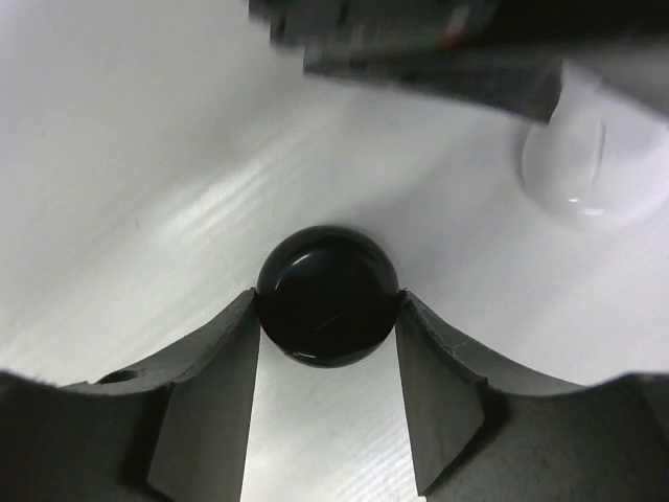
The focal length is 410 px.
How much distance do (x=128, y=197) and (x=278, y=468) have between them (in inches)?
4.63

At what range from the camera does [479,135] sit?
0.480ft

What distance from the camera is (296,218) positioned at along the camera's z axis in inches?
5.80

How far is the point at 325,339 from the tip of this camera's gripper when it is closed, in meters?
0.023

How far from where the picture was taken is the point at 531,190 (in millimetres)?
143

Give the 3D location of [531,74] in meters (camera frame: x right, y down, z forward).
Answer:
(0.055, -0.049, 0.112)

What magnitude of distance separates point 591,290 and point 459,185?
0.067 meters

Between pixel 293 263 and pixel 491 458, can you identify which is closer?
pixel 491 458

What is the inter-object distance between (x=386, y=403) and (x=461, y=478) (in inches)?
3.30

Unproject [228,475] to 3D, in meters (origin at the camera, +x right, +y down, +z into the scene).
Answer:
(-0.025, 0.054, 0.097)

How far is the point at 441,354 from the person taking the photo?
8.8cm

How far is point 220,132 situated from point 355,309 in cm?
7.7

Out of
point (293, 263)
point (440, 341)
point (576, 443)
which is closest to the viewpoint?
point (576, 443)

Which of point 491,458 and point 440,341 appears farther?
point 440,341

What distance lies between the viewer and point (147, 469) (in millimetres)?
60

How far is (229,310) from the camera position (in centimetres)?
12.1

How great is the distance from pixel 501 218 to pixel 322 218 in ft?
0.218

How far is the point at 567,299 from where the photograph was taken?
0.157 m

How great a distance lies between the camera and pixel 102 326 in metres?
0.149

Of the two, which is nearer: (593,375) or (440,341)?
(440,341)

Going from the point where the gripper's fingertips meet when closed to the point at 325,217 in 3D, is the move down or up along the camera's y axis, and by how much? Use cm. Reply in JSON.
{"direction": "up", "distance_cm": 3.0}

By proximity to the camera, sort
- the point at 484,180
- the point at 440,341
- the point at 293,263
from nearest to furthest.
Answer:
the point at 440,341 → the point at 293,263 → the point at 484,180

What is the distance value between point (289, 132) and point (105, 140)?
6.4 cm

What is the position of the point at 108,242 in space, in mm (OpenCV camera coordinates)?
(-81, -4, 145)

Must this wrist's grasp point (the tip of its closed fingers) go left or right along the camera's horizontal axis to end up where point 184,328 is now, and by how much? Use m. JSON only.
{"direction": "left", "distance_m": 0.054}

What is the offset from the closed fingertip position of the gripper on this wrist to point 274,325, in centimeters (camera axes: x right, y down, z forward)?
(-1.7, 0.6, -2.0)

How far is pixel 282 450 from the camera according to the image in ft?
0.523
